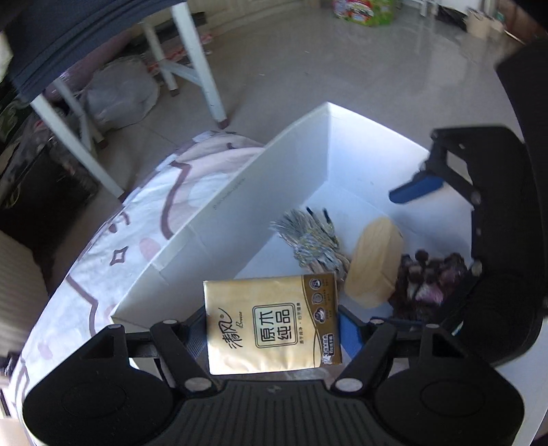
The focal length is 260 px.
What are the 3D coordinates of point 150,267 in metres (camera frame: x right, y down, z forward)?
(-0.084, 0.011, 0.160)

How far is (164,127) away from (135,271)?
23.40 inches

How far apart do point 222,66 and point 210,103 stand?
0.442 meters

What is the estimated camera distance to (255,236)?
25.1cm

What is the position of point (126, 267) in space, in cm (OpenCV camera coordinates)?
(-19.5, 2.2, 29.9)

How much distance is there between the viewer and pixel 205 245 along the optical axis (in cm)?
19.6

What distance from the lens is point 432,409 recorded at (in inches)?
1.74

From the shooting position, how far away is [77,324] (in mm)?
273

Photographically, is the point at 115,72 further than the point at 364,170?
Yes

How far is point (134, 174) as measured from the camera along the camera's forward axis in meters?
0.620

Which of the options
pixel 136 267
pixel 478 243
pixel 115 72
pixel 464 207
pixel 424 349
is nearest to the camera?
pixel 424 349

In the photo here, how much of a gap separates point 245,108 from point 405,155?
0.602 metres

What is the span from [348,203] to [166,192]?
246 mm

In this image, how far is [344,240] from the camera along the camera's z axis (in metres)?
0.271

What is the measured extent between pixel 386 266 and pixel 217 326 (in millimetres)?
148

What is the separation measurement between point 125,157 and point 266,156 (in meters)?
0.684

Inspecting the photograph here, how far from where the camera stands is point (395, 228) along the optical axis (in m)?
0.214

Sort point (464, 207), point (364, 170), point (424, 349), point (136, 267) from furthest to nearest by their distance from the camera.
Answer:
point (136, 267) → point (364, 170) → point (464, 207) → point (424, 349)

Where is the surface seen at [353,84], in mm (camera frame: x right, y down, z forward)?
(254, -525, 655)

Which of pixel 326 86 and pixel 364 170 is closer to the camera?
pixel 364 170

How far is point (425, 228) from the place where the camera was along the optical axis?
0.241 meters

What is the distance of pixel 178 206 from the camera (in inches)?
12.86
